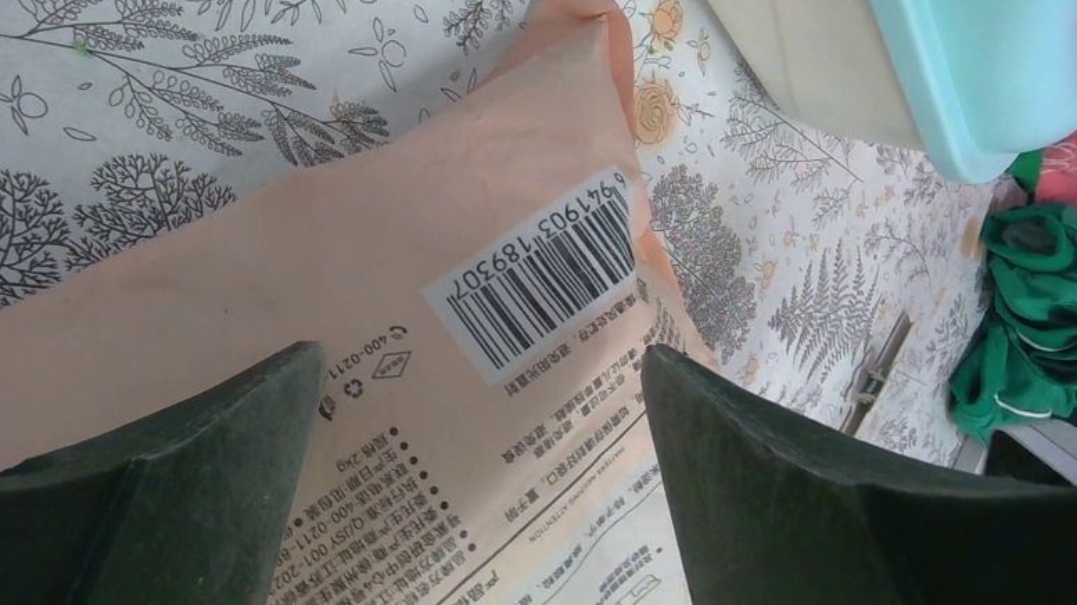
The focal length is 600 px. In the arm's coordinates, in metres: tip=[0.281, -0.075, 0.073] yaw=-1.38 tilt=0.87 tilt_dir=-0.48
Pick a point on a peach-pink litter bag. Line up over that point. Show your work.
Peach-pink litter bag: pixel (453, 255)
Where the gripper would land: (465, 344)
Gap right in the image ~ 0.002 m
Gap up in the image ~ 0.022 m
Image right, in the arm's axes = (cos(yaw), sin(yaw)) = (cos(-1.38), sin(-1.38)) = (0.190, -0.982)
Image up, in the arm's axes = (-sin(yaw), cos(yaw)) = (0.982, 0.190)
Move = gap right * image right + gap up * image up = 0.002 * (0.190, -0.982) + 0.022 * (0.982, 0.190) = (0.022, 0.002) m
Goal = tip + move = (0.281, -0.075) + (0.022, 0.002) = (0.303, -0.073) m
Distance to move = sqrt(0.022**2 + 0.002**2) = 0.022 m
Lined up already (within 0.02 m)? 0.022 >= 0.02, so no
